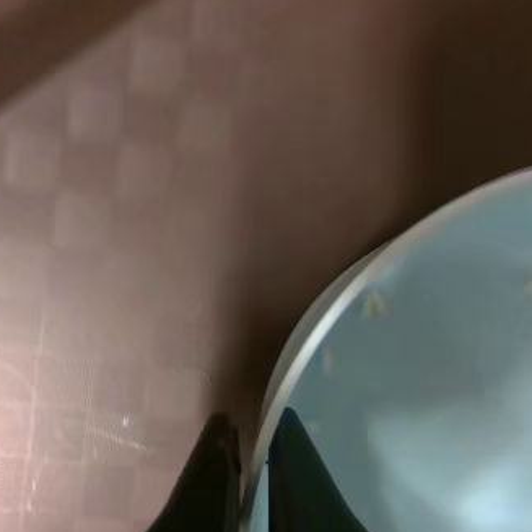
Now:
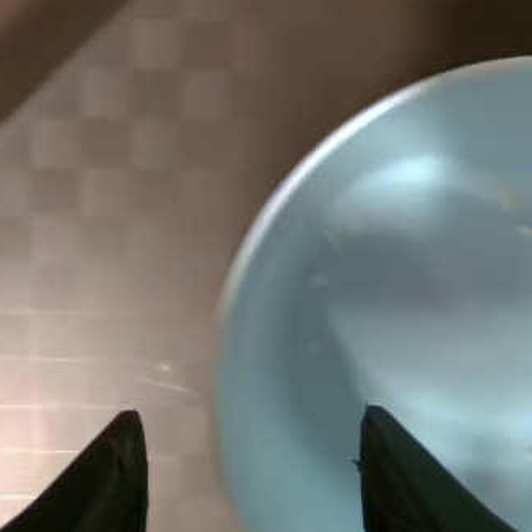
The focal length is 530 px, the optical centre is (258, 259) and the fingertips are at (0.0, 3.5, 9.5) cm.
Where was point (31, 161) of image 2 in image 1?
[2, 176]
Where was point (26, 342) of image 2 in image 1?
out of view
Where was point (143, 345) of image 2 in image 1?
[104, 394]
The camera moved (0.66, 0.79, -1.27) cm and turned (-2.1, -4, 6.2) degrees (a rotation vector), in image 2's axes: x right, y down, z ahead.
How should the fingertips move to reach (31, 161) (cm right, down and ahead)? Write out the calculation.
Match in image 1: (2, 176)
Lens distortion: small
Corrected for the turn = (2, 176) rotated by (2.1, 4, -6.2) degrees = (37, 184)
Disparity in y = 184 - 161 = 23 px
Pixels from centre = 184 - 259 = -75 px
Depth = (focal length * move down - pixels from centre * move ahead) / disparity = (530 * 0.79 - (-75) * (-1.27)) / 23 = (418.7 - 95.25) / 23 = 323.45 / 23 = 14.1 cm
Right of the camera = (x - centre x) * depth / focal length = (31 - 258) * 14.1 / 530 = -6.0 cm
Down from the camera = (y - centre y) * depth / focal length = (161 - 259) * 14.1 / 530 = -2.6 cm
From the fingertips = (right, down, depth) - fingertips = (-6.0, -2.6, 14.1) - (0.0, 3.5, 9.5) = (-6.0, -6.1, 4.6) cm
If I closed now, would that point be between the fingertips? no
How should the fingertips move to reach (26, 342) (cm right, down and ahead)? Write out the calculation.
Match in image 1: out of view, so can't triangulate
Depth by eye ≈ 13.8 cm
Right of the camera = (x - centre x) * depth / focal length = (26 - 258) * 13.8 / 530 = -6.0 cm
Down from the camera = (y - centre y) * depth / focal length = (342 - 259) * 13.8 / 530 = 2.2 cm
From the fingertips = (right, down, depth) - fingertips = (-6.0, 2.2, 13.8) - (0.0, 3.5, 9.5) = (-6.0, -1.3, 4.3) cm
If I closed now, would that point be between the fingertips? no
